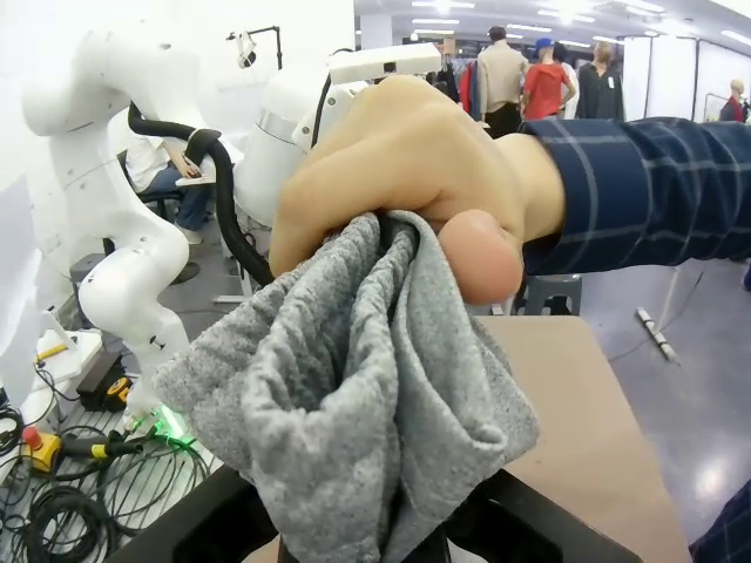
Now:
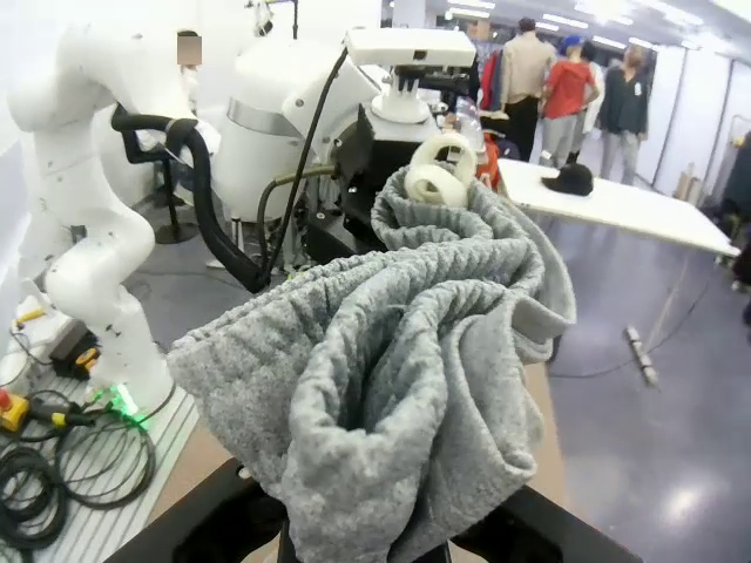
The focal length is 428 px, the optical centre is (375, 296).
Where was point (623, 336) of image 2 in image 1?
[635, 318]
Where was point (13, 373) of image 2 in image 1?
[40, 411]
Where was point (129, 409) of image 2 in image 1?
[175, 433]
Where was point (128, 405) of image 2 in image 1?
[173, 428]
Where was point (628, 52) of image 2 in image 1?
[597, 48]
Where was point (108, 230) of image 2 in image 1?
[140, 236]
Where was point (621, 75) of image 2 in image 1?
[593, 71]
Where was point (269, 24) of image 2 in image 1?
[252, 54]
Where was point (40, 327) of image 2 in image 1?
[62, 363]
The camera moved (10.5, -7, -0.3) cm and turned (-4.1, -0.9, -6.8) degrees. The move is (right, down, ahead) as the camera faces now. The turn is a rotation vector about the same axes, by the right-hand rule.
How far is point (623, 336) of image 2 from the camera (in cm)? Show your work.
In image 1: (635, 318)
Lens distortion: too large to triangulate
Estimated depth ≈ 222.3 cm
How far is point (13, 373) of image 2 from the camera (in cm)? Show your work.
In image 1: (40, 411)
Lens distortion: too large to triangulate
Estimated depth ≈ 73.5 cm
